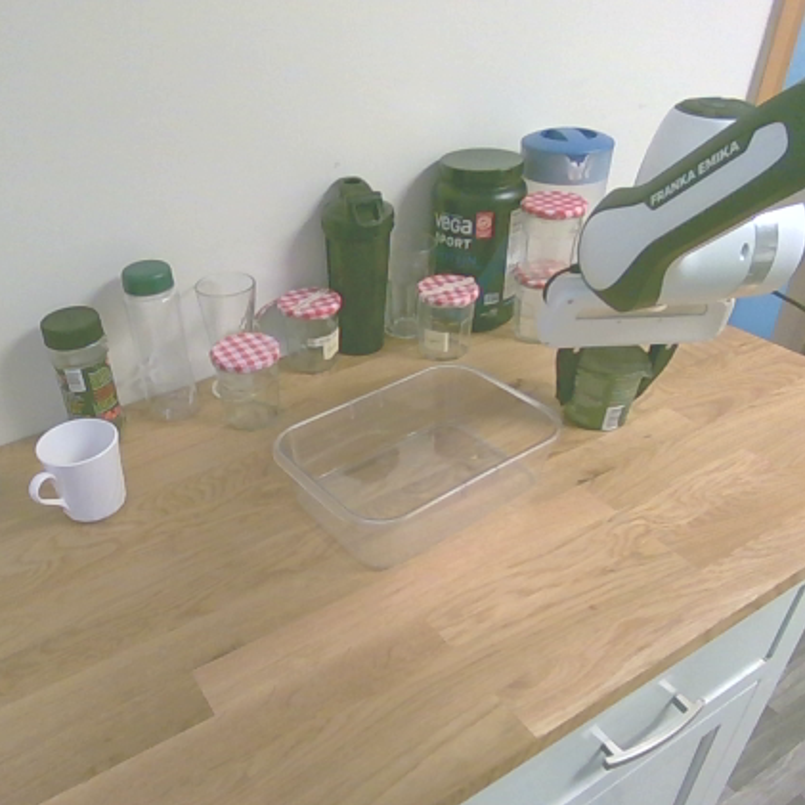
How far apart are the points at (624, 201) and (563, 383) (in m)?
0.300
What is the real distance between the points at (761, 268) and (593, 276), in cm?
12.7
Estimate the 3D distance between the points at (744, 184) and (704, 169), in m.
0.035
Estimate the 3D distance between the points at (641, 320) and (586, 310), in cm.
6.3
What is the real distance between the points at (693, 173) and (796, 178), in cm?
7.6
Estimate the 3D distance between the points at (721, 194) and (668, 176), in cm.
5.2
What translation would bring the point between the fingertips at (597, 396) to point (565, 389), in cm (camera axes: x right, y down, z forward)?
-4.9, -0.6, -2.9
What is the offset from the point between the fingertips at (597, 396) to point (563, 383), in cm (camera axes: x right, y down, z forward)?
-5.3, -1.2, -3.4
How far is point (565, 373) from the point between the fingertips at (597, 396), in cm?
7.6
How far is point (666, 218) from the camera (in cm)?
53.9
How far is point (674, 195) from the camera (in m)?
0.529
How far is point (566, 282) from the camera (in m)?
0.753
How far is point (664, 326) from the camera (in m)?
0.784
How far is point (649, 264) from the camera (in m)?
0.565
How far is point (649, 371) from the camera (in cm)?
84.3
